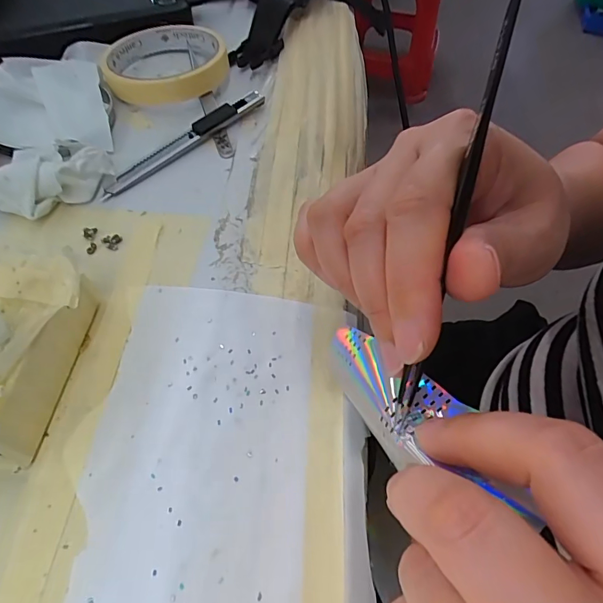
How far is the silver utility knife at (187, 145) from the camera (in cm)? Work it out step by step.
Opposite edges: (103, 193), (259, 94)
Actual size across the line of sight ≈ 11.9 cm
Apparent size = sqrt((259 - 103)^2 + (193 - 94)^2) = 185 px
Focal length ≈ 430 px
Distance = focal length * actual size / apparent size = 430 * 11.9 / 185 = 27.7 cm
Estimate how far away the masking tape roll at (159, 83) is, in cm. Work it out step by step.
Opposite edges: (101, 72), (228, 57)
Actual size across the line of sight ≈ 9.3 cm
Apparent size = sqrt((228 - 101)^2 + (72 - 57)^2) = 128 px
Distance = focal length * actual size / apparent size = 430 * 9.3 / 128 = 31.2 cm
